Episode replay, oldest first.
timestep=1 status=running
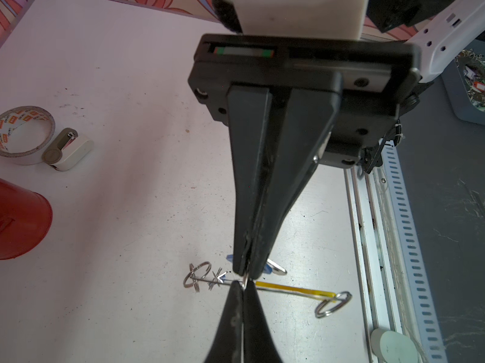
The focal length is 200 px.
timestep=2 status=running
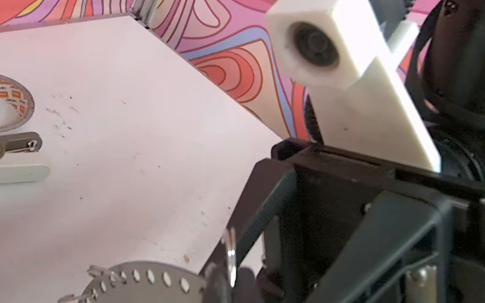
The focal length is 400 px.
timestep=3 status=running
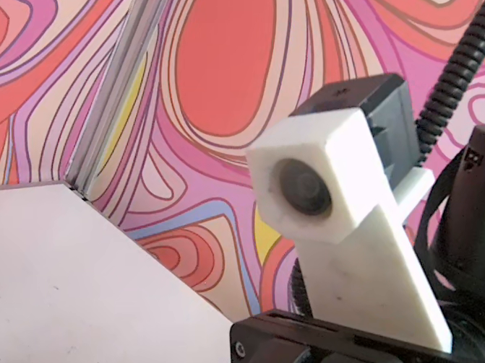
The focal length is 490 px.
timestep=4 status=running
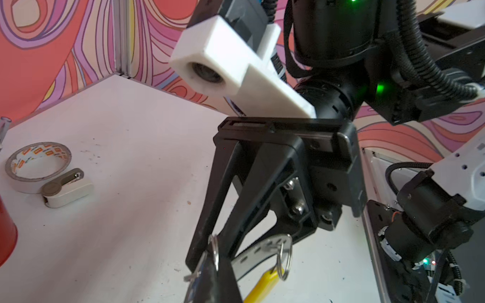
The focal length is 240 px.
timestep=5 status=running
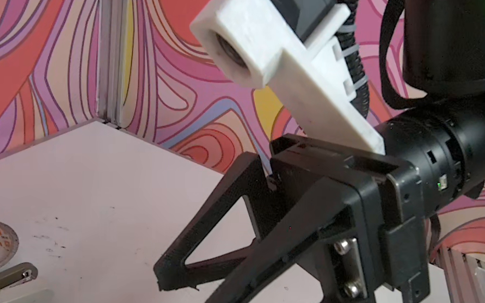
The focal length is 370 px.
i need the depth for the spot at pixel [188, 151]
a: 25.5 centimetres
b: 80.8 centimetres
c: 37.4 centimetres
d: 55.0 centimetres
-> b: 80.8 centimetres
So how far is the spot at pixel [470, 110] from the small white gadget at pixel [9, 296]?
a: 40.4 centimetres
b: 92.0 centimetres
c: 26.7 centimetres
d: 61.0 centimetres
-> a: 40.4 centimetres
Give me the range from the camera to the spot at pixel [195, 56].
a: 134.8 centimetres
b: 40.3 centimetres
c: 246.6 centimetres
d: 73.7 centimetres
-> d: 73.7 centimetres
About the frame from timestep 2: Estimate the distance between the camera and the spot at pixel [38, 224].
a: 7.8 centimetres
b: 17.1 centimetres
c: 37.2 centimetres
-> c: 37.2 centimetres
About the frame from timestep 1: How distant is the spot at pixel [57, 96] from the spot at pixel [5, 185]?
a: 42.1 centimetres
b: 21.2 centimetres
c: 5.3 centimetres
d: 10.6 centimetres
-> b: 21.2 centimetres
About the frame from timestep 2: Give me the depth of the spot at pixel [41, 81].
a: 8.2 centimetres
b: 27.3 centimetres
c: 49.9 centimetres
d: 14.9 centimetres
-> c: 49.9 centimetres
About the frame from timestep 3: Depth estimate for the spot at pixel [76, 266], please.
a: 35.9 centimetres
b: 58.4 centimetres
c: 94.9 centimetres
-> b: 58.4 centimetres
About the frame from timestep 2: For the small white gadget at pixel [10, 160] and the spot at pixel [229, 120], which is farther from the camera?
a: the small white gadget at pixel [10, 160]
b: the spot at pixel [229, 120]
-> b: the spot at pixel [229, 120]
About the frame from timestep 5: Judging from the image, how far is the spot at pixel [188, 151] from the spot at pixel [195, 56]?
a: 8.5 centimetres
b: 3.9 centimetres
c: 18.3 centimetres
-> c: 18.3 centimetres
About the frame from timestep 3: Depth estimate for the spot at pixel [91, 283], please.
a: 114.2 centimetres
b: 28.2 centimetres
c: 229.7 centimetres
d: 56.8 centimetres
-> d: 56.8 centimetres
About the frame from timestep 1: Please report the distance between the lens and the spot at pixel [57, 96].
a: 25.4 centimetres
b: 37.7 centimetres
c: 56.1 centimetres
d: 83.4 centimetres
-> b: 37.7 centimetres
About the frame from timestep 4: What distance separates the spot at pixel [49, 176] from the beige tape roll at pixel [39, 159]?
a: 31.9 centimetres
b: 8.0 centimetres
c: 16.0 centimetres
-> b: 8.0 centimetres
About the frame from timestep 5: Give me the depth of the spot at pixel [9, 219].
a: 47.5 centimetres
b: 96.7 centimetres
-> a: 47.5 centimetres
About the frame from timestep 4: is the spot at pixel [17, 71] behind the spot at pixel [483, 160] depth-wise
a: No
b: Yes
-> b: Yes
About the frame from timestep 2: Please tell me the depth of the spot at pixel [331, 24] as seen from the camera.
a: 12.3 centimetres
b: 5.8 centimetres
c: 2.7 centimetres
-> a: 12.3 centimetres
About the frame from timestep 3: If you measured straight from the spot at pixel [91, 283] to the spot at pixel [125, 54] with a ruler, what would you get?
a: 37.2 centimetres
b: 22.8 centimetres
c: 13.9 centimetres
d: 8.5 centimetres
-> a: 37.2 centimetres
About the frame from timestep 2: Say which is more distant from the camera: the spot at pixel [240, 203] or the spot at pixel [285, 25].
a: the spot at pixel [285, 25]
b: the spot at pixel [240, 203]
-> b: the spot at pixel [240, 203]
